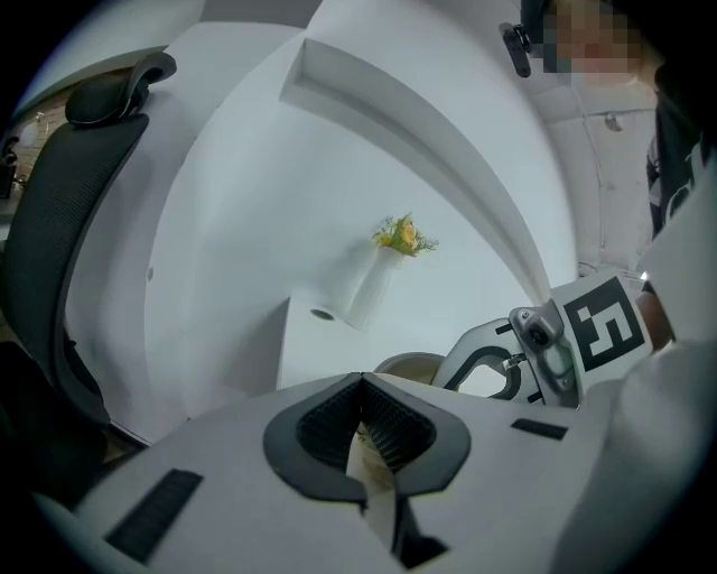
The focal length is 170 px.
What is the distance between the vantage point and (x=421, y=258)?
63.5cm

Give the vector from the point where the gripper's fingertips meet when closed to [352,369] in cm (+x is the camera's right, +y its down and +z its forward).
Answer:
(-1.9, 7.5, 14.0)

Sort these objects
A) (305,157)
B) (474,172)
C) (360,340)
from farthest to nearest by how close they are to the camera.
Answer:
1. (474,172)
2. (305,157)
3. (360,340)

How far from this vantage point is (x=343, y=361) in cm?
26.3

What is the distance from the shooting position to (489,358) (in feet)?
0.428

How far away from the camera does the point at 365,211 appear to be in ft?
1.709

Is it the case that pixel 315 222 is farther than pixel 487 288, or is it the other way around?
pixel 487 288

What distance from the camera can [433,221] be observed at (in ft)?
2.039

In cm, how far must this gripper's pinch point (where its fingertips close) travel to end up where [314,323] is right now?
28.2

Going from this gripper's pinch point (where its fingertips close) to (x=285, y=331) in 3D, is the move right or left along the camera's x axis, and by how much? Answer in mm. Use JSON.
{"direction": "left", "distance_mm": 138}

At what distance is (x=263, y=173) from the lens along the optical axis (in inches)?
15.47

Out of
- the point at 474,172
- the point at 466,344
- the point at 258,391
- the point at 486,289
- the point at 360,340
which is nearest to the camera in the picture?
the point at 466,344

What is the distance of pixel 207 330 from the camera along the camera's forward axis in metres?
0.415

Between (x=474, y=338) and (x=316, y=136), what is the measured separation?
0.638m

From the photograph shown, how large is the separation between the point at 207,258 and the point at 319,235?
339 millimetres

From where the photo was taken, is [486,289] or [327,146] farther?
[486,289]

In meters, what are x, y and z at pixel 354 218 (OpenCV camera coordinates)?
(-0.015, -0.221, 0.514)

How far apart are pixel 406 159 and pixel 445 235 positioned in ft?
1.133

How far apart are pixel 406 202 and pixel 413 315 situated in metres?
0.445

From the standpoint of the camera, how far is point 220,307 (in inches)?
16.57

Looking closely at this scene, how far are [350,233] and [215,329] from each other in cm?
52.1

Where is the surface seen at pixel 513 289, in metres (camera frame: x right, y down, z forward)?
(1.153, 0.016, 1.004)

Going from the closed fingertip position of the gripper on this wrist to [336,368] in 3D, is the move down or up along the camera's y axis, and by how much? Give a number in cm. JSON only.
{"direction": "down", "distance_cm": 6.7}

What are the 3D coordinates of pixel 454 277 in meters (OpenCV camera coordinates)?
(0.442, -0.047, 0.724)

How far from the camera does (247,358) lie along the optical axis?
0.474 metres

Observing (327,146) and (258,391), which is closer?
(327,146)

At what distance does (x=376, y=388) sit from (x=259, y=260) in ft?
1.579
